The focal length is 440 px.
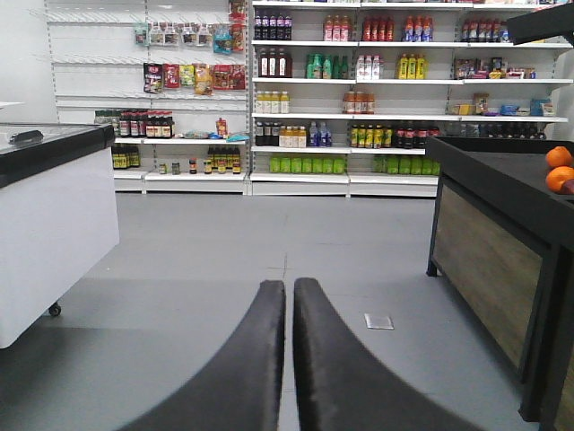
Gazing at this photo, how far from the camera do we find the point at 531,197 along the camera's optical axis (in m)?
1.241

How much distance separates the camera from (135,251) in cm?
270.8

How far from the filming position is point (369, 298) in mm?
2158

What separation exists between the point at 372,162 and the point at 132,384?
3.086 m

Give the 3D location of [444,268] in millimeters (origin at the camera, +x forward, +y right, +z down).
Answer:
(2191, 790, 331)

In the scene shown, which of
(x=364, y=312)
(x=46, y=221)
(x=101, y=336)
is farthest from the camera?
(x=364, y=312)

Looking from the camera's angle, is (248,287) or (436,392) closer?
(436,392)

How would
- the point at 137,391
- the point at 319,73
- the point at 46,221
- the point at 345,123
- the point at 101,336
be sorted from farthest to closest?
the point at 345,123, the point at 319,73, the point at 101,336, the point at 137,391, the point at 46,221

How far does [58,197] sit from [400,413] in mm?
1568

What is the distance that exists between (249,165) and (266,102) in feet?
2.139

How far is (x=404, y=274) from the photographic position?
243.2cm

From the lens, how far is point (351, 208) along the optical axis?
3.639 m

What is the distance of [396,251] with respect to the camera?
108.04 inches

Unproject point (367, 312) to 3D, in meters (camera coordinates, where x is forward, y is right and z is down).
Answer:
(2.027, 0.380, 0.511)

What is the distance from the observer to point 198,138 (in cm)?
400.3

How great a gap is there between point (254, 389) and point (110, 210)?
1914 mm

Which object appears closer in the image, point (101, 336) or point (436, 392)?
point (436, 392)

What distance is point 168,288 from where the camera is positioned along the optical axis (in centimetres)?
223.3

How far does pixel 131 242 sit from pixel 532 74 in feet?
11.325

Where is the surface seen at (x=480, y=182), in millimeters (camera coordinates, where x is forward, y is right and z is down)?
(1584, 698, -64)

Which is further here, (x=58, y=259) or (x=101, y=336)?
(x=101, y=336)

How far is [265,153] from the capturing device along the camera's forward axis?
13.687 ft

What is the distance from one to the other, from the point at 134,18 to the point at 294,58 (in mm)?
1452
